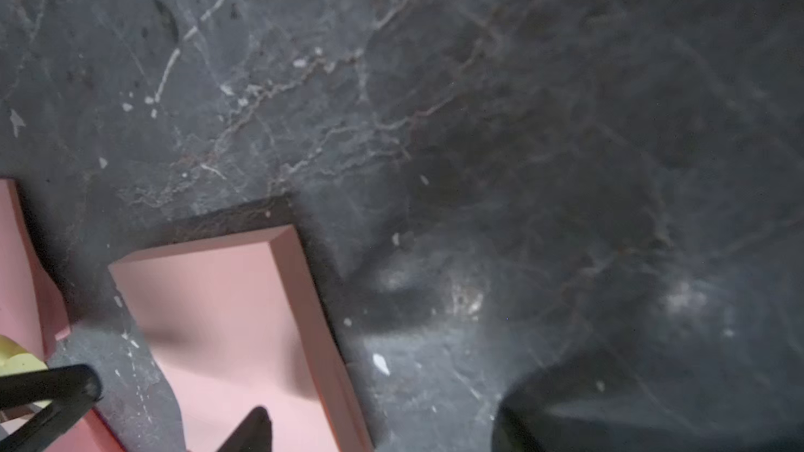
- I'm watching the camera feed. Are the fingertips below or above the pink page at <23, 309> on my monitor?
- below
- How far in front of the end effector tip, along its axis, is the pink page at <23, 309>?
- around 73 mm
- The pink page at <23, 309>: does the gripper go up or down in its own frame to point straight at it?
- down
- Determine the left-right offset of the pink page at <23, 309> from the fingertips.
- left by 174 mm
